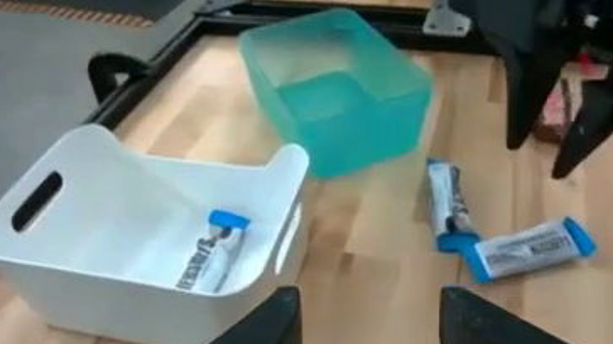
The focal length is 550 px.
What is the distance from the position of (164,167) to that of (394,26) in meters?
0.354

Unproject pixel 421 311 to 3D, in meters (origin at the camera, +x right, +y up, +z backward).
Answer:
(0.078, -0.095, -0.365)

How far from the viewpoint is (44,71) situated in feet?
8.362

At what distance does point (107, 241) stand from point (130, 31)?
256.5 cm

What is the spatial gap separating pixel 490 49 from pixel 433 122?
0.148 metres

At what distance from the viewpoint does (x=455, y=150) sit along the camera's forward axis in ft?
1.632

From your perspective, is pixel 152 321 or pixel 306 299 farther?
pixel 306 299

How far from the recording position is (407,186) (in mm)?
466

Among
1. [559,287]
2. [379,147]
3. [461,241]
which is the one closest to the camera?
[559,287]

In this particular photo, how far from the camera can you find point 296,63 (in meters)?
0.609

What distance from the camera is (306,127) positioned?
438mm

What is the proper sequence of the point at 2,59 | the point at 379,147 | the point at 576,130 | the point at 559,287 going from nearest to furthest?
the point at 576,130
the point at 559,287
the point at 379,147
the point at 2,59

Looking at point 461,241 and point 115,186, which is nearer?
point 461,241

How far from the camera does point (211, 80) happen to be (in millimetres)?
635

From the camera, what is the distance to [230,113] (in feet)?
1.895

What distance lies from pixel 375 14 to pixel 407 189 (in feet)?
1.026

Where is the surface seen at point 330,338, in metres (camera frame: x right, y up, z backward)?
(0.016, -0.110, -0.355)

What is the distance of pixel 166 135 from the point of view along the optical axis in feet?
1.819

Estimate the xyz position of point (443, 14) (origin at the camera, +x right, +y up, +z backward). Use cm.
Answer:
(16.3, 18.6, -65.9)

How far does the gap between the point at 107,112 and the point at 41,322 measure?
247 millimetres

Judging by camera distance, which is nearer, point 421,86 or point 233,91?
point 421,86

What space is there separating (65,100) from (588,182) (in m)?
2.278

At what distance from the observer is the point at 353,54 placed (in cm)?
59.9
